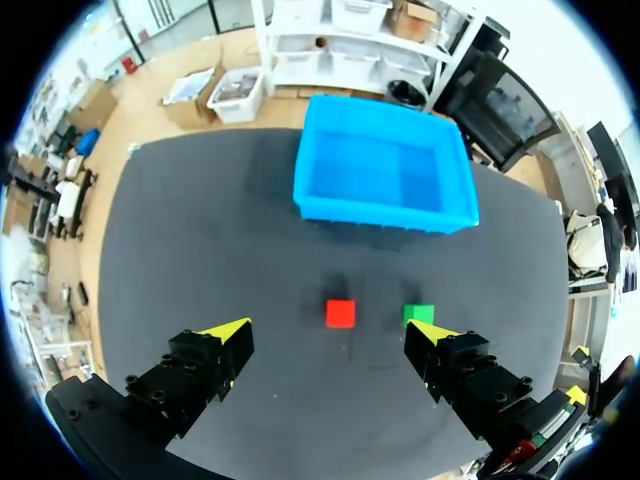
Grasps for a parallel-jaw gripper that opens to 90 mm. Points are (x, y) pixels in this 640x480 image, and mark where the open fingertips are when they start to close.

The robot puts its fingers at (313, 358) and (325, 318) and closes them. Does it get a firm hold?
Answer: No

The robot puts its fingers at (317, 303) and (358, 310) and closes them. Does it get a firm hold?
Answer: Yes

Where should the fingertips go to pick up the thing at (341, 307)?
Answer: [[317, 311], [358, 311]]

